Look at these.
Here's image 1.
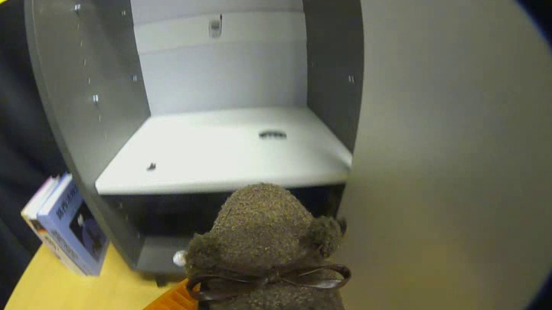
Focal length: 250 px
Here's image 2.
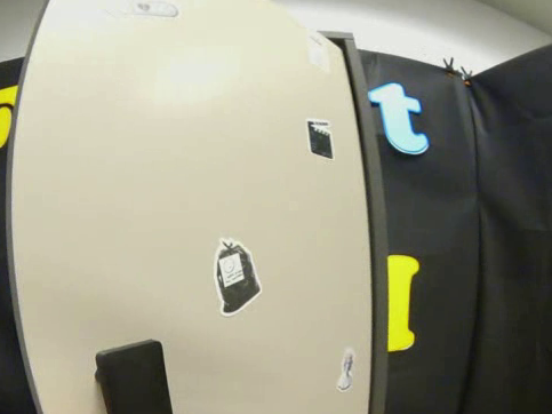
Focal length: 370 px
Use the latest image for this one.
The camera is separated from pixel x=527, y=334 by 0.903 m.
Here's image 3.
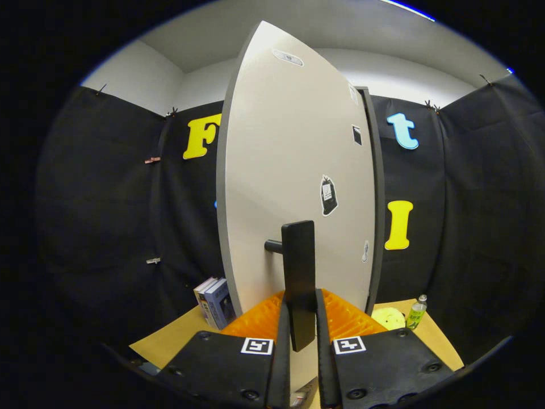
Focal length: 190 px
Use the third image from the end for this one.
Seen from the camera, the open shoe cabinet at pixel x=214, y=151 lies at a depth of 0.353 m.
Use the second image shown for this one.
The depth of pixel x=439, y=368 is 1.003 m.
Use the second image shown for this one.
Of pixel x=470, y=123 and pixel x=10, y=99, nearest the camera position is pixel x=10, y=99.
